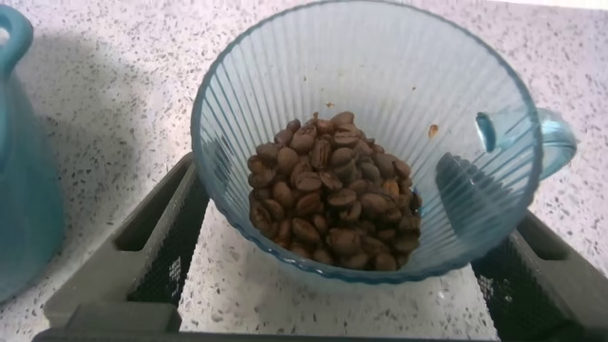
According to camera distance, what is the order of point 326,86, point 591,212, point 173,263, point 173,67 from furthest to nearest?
point 173,67
point 591,212
point 326,86
point 173,263

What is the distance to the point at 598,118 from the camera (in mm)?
208

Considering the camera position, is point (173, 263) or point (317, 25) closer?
point (173, 263)

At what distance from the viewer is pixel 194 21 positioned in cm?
25.7

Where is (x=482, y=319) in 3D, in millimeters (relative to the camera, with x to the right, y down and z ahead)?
(89, 71, 150)

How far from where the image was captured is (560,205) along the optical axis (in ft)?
0.58

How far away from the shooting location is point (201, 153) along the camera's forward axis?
88mm

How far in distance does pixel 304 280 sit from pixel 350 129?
83mm

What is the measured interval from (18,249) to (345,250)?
13.2 centimetres

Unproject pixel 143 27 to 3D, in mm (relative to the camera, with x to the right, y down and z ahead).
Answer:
(-131, -123, 254)

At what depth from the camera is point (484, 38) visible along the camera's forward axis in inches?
9.74

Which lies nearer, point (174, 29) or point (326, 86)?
point (326, 86)

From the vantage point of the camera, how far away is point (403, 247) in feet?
0.37

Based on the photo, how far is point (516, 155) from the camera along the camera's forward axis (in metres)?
0.09

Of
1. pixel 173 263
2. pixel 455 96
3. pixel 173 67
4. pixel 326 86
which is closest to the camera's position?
pixel 173 263

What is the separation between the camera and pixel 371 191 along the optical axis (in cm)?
11.7

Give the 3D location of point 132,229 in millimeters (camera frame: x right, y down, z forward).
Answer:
(-45, 15, 82)

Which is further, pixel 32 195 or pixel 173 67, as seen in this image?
pixel 173 67

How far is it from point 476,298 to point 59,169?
25.2 centimetres

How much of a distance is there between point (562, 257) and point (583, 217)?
0.454 feet

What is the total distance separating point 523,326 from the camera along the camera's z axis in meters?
0.07

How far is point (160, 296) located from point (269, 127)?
75 mm
